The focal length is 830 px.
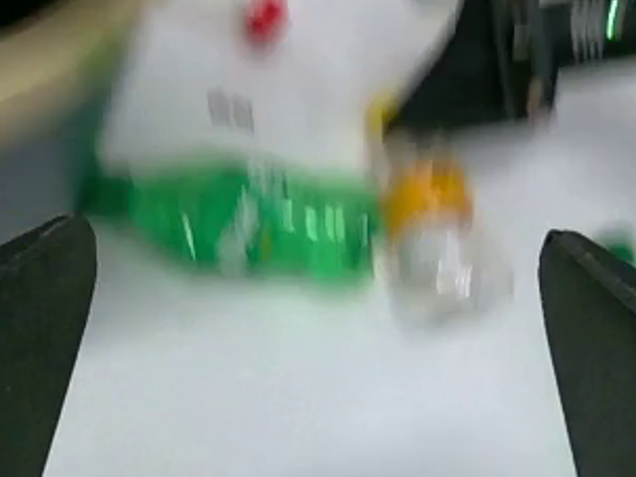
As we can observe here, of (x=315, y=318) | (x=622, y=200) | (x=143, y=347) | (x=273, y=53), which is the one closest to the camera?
(x=143, y=347)

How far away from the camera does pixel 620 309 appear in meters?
0.107

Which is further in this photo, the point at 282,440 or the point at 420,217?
the point at 420,217

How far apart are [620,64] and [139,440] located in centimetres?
32.7

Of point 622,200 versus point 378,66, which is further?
point 622,200

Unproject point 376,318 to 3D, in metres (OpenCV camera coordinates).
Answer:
(0.035, 0.046, 0.489)

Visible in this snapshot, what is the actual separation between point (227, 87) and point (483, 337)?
21.9 cm

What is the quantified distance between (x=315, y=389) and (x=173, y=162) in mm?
149

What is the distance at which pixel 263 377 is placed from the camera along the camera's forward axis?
0.450 metres

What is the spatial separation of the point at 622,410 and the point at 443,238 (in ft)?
1.292

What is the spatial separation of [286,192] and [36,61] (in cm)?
24.5

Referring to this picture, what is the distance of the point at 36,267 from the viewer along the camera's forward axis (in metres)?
0.127

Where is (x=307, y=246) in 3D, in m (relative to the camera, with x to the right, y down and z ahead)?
(-0.005, 0.004, 0.443)

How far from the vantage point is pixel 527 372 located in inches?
20.32

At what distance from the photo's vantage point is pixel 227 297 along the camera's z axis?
1.502ft

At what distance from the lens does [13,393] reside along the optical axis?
0.396ft

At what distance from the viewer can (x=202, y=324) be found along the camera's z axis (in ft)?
1.467

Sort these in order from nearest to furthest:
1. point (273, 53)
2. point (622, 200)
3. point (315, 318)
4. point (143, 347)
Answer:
point (143, 347)
point (315, 318)
point (273, 53)
point (622, 200)

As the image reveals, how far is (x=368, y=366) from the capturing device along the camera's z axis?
1.564ft

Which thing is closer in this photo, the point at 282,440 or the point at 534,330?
the point at 282,440

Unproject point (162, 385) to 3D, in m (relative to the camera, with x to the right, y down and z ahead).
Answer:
(-0.078, 0.073, 0.430)

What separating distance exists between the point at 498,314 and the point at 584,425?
1.325ft

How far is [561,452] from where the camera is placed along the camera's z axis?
1.659 feet
